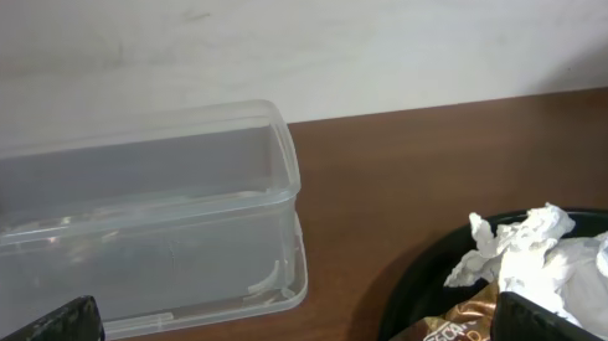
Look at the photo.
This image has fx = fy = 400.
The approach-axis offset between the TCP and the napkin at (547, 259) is 16 centimeters.
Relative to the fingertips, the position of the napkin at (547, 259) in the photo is higher.
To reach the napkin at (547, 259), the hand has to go right.
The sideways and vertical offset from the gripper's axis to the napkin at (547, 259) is 18 centimeters to the right and 11 centimeters down.
